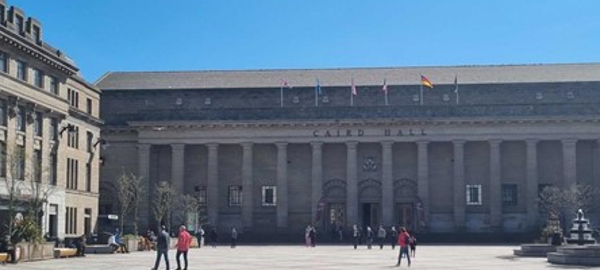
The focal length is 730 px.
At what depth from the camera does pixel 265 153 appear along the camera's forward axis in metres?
77.9

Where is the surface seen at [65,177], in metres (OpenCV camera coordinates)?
(-19.13, 3.51, 60.09)

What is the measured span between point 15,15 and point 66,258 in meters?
21.5

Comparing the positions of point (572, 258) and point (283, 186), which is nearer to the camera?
point (572, 258)

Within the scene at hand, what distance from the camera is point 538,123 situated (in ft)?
236

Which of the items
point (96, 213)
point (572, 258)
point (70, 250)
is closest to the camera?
point (572, 258)

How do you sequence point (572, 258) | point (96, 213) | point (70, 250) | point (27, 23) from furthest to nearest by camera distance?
point (96, 213) → point (27, 23) → point (70, 250) → point (572, 258)

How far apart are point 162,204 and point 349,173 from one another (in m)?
19.0

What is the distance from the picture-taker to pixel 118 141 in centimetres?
7955

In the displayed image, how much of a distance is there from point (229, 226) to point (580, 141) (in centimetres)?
3707

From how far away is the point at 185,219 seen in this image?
68.0 meters

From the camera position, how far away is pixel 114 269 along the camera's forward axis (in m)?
29.4

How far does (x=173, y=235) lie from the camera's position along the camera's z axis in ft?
240

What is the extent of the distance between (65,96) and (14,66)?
339 inches

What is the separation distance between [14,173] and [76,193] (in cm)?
1912

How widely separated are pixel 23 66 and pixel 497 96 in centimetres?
4846

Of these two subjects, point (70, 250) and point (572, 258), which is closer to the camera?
point (572, 258)

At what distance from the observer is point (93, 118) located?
6830 cm

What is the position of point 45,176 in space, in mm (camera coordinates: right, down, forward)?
(-18796, 3078, 54400)

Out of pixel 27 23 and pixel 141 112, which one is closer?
pixel 27 23

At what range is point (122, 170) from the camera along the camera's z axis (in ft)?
256

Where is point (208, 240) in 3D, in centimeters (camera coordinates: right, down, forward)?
(-902, 1053, 7195)

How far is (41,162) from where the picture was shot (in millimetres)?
53734
